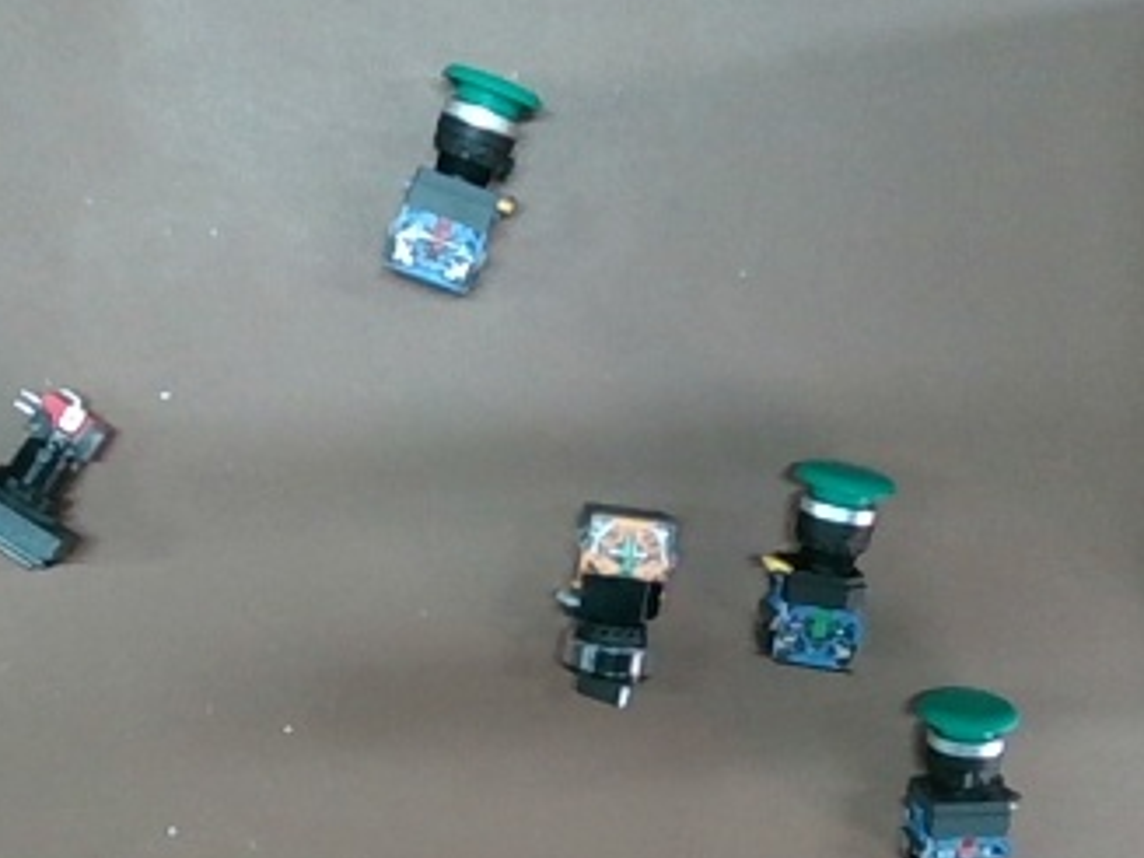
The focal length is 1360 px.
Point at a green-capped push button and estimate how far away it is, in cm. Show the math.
Pixel: (956, 712)
Edges: (918, 716), (1019, 716)
Apparent size = 1019 − 918 = 101 px
Actual size ≈ 3.8 cm
Depth = focal length × actual size / apparent size = 1360 × 3.8 / 101 = 51.2 cm
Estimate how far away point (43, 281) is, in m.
0.53
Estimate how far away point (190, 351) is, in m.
0.53
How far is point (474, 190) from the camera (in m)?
0.49
